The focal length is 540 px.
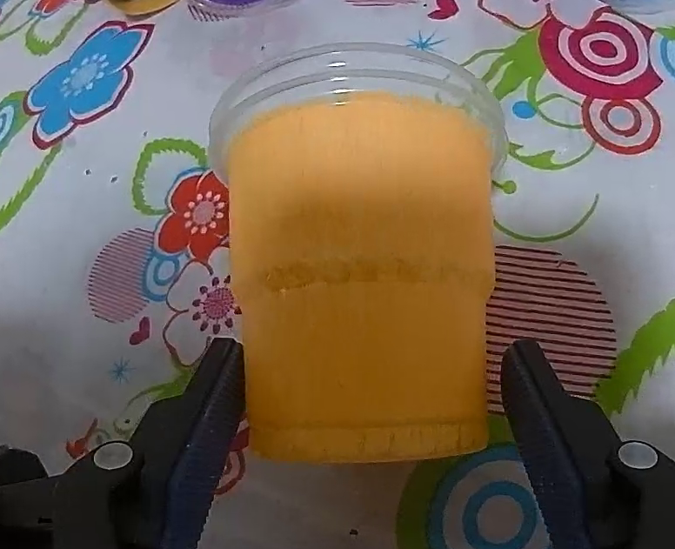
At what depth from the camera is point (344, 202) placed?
10.2 cm

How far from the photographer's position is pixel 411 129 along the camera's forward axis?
0.338 feet

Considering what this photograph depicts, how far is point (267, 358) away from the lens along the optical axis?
4.29 inches

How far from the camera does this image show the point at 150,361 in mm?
170

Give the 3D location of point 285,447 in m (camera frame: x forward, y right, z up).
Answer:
(0.105, -0.011, -0.035)

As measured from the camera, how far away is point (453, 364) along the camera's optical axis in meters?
0.102

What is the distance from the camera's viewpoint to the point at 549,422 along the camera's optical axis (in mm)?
85

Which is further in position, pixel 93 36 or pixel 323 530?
pixel 93 36

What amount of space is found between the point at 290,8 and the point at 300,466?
0.206 metres

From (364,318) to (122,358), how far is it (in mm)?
110

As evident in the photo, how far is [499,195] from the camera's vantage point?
0.165 meters

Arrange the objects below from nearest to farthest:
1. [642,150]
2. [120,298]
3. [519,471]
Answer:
[519,471] → [642,150] → [120,298]

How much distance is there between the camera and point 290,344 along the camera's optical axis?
0.105 m

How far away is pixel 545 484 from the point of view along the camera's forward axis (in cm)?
8.5

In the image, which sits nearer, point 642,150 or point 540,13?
point 642,150

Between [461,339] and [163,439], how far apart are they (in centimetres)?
5.9

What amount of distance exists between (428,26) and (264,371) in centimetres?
16.9

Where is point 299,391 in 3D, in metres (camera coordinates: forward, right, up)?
(0.103, -0.008, -0.023)

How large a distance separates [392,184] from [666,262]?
0.098 meters

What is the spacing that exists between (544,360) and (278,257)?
0.057 meters

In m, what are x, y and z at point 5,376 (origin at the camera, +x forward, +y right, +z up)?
(0.183, -0.133, -0.044)

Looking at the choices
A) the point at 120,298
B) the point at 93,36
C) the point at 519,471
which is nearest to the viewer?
the point at 519,471

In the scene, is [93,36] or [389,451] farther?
[93,36]
